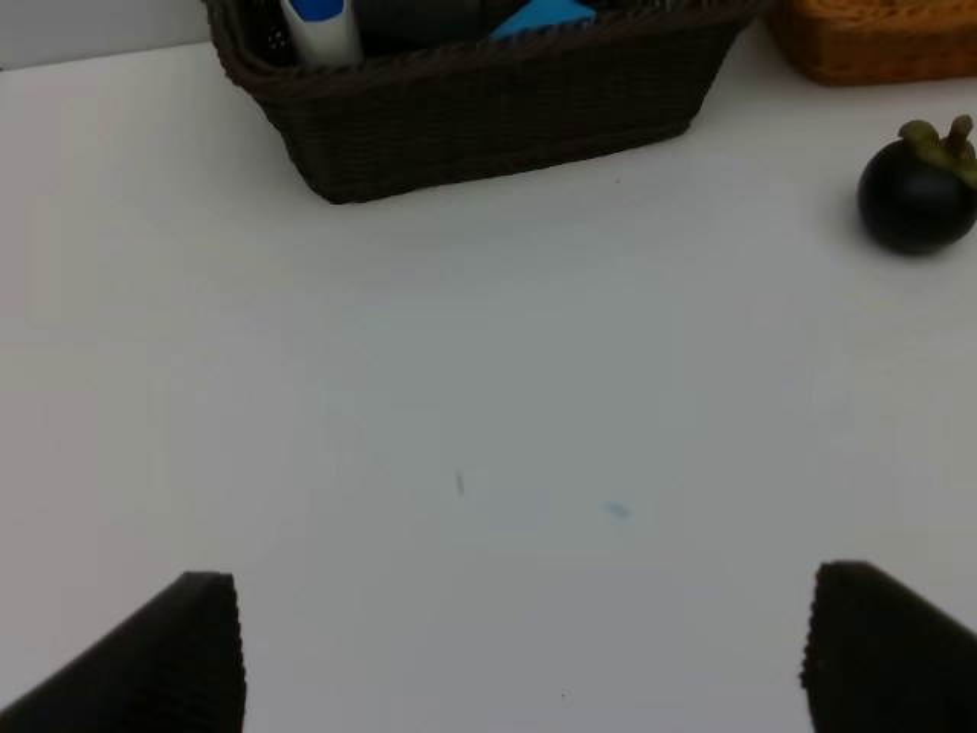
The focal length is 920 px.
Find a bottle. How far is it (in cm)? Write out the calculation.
Pixel: (316, 34)
Endpoints: (292, 32), (357, 32)
Apparent span = 357 − 292 = 65 px
Actual span ≈ 3.4 cm
Distance = focal length × actual span ÷ apparent span = 920 × 3.4 ÷ 65 = 48.1 cm
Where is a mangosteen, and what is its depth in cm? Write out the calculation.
Pixel: (918, 187)
Endpoints: (911, 123), (924, 253)
Apparent span = √((924 − 911)² + (253 − 123)²) = 131 px
Actual span ≈ 6.7 cm
Distance = focal length × actual span ÷ apparent span = 920 × 6.7 ÷ 131 = 47.1 cm
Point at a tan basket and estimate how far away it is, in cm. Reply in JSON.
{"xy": [843, 41], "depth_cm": 54.3}
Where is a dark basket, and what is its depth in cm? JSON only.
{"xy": [391, 125], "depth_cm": 47.3}
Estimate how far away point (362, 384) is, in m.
0.449
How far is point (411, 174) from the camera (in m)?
0.513
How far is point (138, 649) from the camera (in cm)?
9.7
